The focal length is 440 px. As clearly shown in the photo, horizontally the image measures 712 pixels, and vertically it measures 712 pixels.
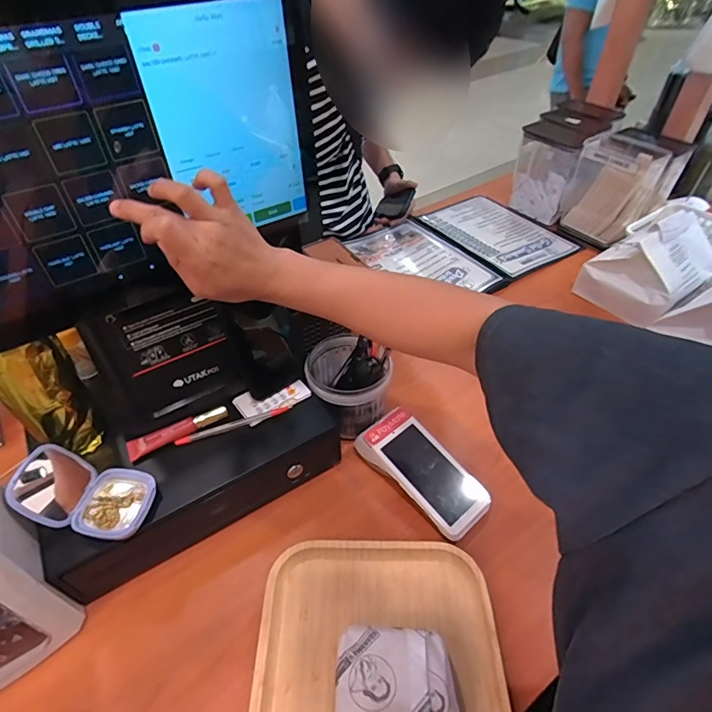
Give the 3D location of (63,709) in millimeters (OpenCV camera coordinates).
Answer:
(-282, 340, 408)

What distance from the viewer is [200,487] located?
1.586ft

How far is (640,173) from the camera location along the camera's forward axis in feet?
2.786

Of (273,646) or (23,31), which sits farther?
(273,646)

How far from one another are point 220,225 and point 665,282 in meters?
0.706

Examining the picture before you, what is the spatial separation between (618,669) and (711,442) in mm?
119

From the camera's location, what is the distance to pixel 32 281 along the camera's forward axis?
0.371m

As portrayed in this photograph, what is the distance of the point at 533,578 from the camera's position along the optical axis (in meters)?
0.480

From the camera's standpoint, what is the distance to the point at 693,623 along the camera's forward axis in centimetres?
19.4

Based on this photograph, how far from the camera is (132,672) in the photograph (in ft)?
1.402

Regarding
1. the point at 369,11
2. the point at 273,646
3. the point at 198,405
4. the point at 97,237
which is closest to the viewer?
the point at 97,237

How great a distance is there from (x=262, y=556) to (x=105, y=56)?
49.5cm

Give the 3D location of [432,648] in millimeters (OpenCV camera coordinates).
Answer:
(70, 269, 405)

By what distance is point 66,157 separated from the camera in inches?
13.32

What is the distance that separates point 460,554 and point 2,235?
53.2 centimetres

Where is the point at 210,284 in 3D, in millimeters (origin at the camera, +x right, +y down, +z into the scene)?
(-126, -61, 378)

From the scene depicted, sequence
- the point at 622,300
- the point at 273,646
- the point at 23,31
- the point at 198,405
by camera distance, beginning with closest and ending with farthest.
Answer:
the point at 23,31, the point at 273,646, the point at 198,405, the point at 622,300

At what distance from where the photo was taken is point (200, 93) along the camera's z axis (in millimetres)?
370

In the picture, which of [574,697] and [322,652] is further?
[322,652]

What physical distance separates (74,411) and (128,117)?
0.308 metres

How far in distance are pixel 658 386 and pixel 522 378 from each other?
93 millimetres

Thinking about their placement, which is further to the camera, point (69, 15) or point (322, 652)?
point (322, 652)

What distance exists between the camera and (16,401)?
434mm
